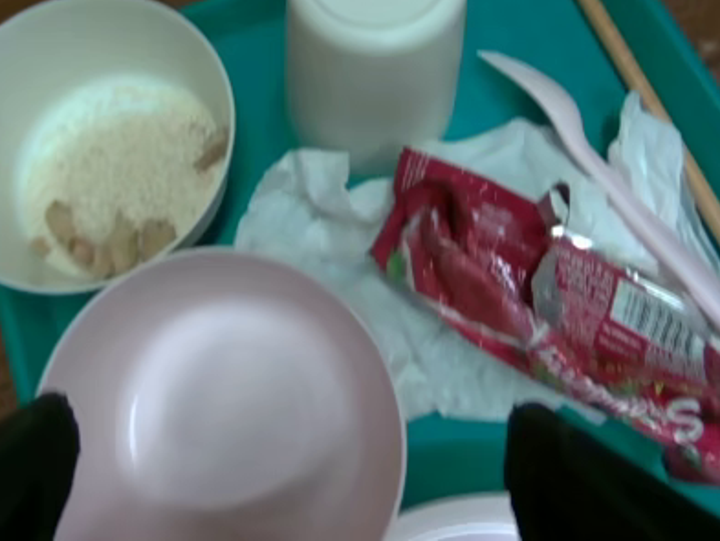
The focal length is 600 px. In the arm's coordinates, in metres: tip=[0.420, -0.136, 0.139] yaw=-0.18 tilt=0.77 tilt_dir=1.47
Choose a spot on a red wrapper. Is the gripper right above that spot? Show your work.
Red wrapper: at (607, 345)
Spot straight below the gripper: (317, 414)
Gap right in the picture ≈ 0.100 m
Gap up in the picture ≈ 0.023 m
Picture right, in the arm's axes = (cos(yaw), sin(yaw)) = (cos(-0.18), sin(-0.18)) = (0.984, -0.179)
Picture up, in the arm's axes = (-sin(yaw), cos(yaw)) = (0.179, 0.984)
Move = gap right × picture right + gap up × picture up = 0.100 × (0.984, -0.179) + 0.023 × (0.179, 0.984) = (0.103, 0.005) m
Target = tip + move = (0.420, -0.136) + (0.103, 0.005) = (0.523, -0.131) m
Length of the move = √(0.103² + 0.005²) = 0.103 m
Lined up (within 0.02 m)? 0.103 ≥ 0.02, so no
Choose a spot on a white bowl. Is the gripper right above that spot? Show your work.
White bowl: at (101, 35)
Spot straight below the gripper: (317, 414)
Gap right in the picture ≈ -0.088 m
Gap up in the picture ≈ 0.149 m
Picture right, in the arm's axes = (cos(yaw), sin(yaw)) = (cos(-0.18), sin(-0.18)) = (0.984, -0.179)
Picture up, in the arm's axes = (-sin(yaw), cos(yaw)) = (0.179, 0.984)
Move = gap right × picture right + gap up × picture up = -0.088 × (0.984, -0.179) + 0.149 × (0.179, 0.984) = (-0.060, 0.162) m
Target = tip + move = (0.420, -0.136) + (-0.060, 0.162) = (0.360, 0.026) m
Length of the move = √((-0.060)² + 0.162²) = 0.173 m
Lined up (within 0.02 m)? 0.173 ≥ 0.02, so no
